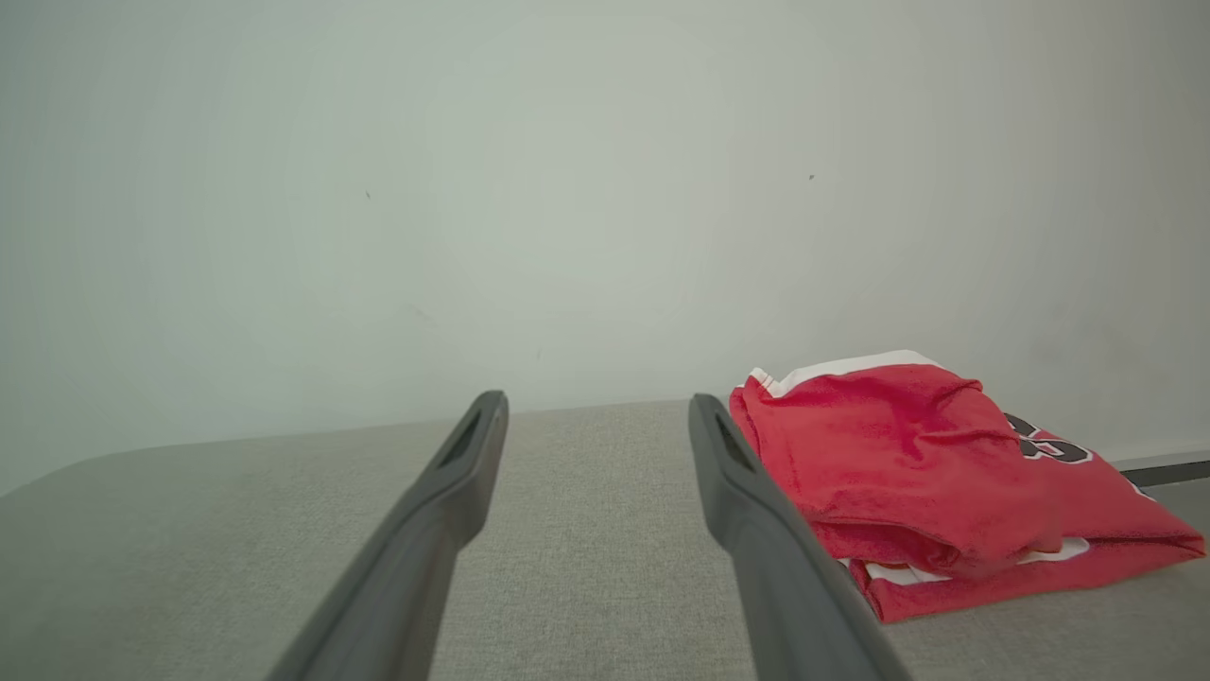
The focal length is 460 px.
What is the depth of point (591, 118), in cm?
56.2
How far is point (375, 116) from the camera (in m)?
0.577
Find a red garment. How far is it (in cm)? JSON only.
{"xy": [972, 514], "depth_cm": 20.3}
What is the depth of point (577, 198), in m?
0.594
